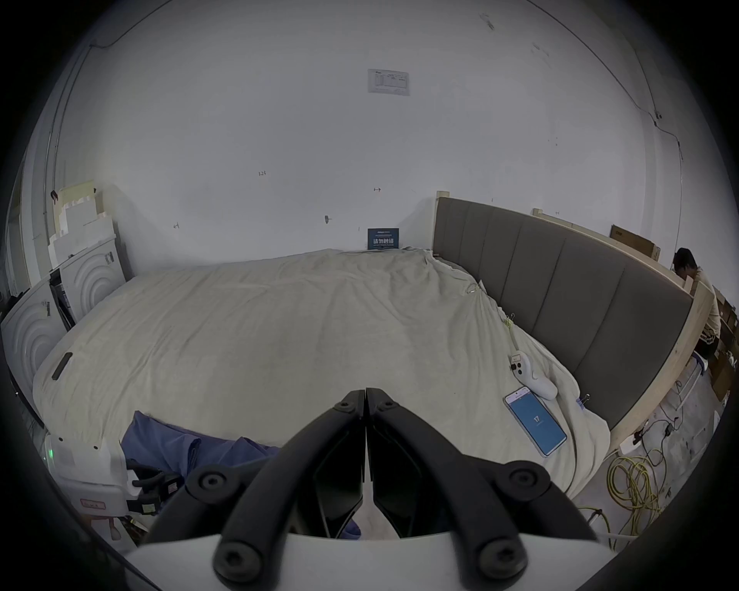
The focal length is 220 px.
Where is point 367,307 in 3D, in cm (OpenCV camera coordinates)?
(-0.6, 3.3, 62.7)

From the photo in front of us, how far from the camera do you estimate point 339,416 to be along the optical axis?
3.03 inches

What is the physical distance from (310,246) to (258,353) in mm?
826

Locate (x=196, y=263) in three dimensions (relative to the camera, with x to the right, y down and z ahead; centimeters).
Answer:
(-109.5, -20.8, 109.4)

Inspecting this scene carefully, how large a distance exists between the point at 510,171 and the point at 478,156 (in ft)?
0.906

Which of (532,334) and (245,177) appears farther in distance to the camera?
(245,177)

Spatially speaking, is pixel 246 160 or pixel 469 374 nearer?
pixel 469 374

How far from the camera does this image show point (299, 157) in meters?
0.943

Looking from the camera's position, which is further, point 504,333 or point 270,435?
point 504,333

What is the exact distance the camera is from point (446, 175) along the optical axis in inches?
42.28

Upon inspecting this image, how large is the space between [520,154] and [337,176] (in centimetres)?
120.8

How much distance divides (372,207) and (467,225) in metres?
0.550

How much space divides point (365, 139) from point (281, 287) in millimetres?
855

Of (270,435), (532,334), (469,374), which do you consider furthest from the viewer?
(532,334)

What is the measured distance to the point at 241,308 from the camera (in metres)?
0.627

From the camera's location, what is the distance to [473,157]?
40.46 inches

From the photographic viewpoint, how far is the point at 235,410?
0.326m

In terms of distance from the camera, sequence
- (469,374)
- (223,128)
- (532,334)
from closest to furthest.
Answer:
(469,374) < (532,334) < (223,128)

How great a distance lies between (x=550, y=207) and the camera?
3.975 feet

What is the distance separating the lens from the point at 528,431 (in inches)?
10.78

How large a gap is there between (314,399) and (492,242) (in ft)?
2.201

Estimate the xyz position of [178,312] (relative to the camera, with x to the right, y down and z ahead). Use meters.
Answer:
(-0.681, 0.057, 0.583)

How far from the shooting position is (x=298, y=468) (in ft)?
0.156
